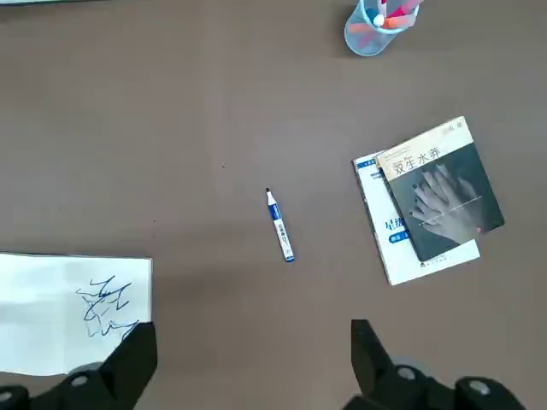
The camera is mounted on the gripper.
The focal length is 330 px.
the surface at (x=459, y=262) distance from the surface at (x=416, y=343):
0.17 m.
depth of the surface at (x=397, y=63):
0.59 m.
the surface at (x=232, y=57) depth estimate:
0.58 m.
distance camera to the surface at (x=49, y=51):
0.57 m.
